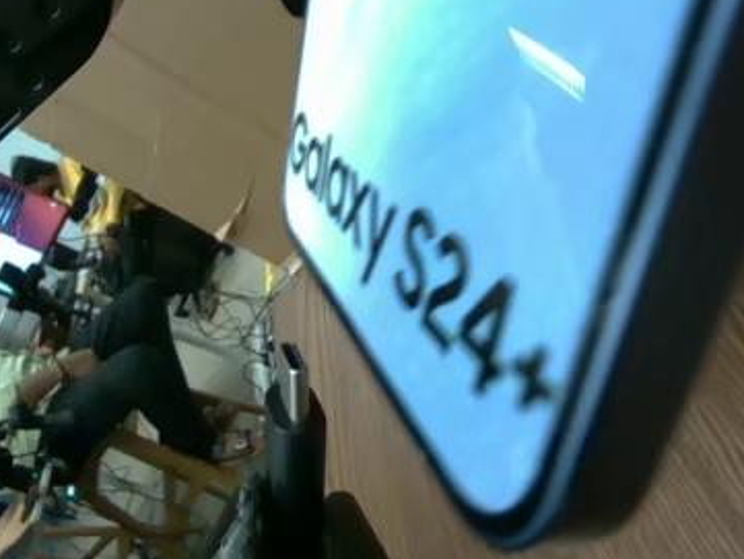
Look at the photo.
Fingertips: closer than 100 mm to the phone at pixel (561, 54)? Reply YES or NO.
YES
